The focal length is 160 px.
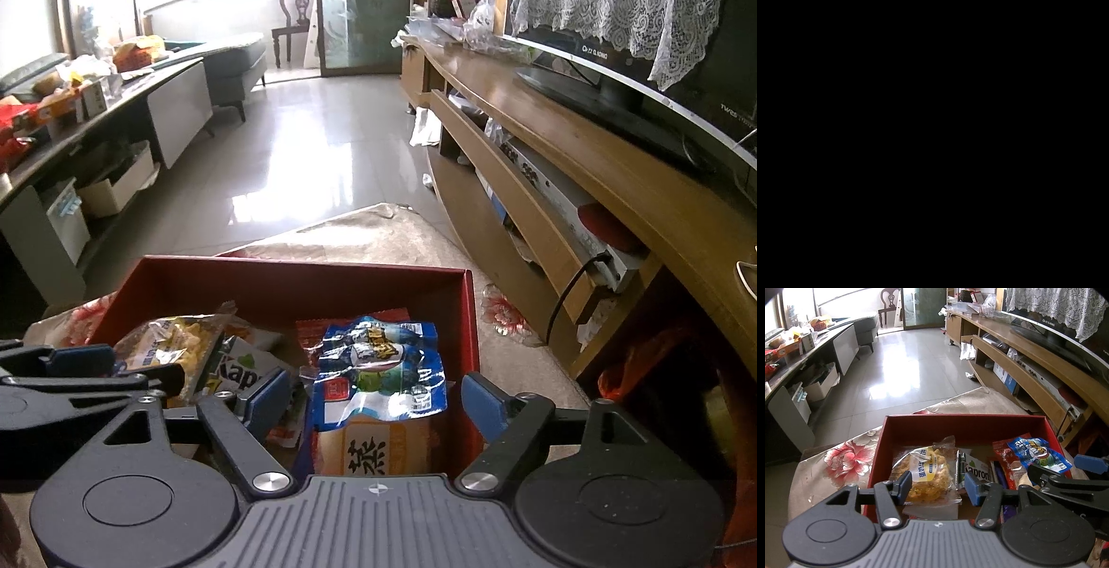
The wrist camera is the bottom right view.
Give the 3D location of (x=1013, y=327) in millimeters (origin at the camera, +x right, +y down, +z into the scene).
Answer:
(377, -547, 590)

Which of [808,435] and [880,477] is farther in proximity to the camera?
[808,435]

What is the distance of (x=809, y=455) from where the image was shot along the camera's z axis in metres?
0.290

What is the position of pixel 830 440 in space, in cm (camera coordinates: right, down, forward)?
(-50.7, 1.4, 63.1)

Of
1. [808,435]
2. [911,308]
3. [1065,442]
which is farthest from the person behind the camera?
[911,308]

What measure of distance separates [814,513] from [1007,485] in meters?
0.220

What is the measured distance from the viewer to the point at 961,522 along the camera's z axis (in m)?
0.061

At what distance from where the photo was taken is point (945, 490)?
0.179 m

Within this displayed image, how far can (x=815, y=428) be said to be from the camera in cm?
53.2

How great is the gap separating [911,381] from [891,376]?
174 millimetres

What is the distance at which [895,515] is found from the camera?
67 millimetres

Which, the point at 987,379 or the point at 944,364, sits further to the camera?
the point at 944,364

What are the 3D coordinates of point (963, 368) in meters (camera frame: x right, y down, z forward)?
(0.180, -0.491, 1.065)

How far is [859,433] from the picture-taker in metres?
0.664

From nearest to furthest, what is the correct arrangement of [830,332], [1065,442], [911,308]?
[1065,442]
[830,332]
[911,308]

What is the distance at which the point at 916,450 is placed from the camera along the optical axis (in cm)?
21.1

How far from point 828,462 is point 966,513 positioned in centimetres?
26.3

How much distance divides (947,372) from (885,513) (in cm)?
107.0

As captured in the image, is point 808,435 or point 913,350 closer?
point 808,435

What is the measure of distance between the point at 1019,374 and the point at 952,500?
46.5 centimetres

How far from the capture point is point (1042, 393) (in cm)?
36.8

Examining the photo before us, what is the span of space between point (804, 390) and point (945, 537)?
86.1 centimetres

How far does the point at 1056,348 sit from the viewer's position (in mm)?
417
